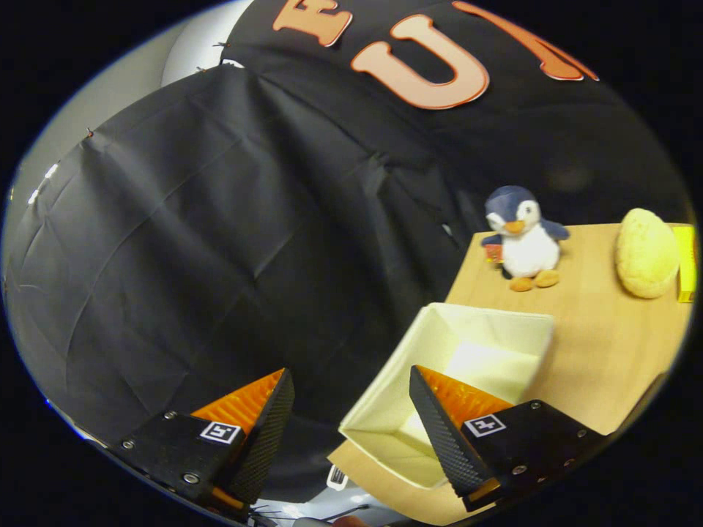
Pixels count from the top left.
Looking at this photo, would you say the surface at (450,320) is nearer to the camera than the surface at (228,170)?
yes
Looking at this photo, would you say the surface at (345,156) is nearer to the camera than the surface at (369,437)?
no
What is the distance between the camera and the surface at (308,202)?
76.7 cm
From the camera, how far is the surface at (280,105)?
72.5 cm
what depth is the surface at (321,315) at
72.9 cm
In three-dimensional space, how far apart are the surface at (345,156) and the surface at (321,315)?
64.3 cm
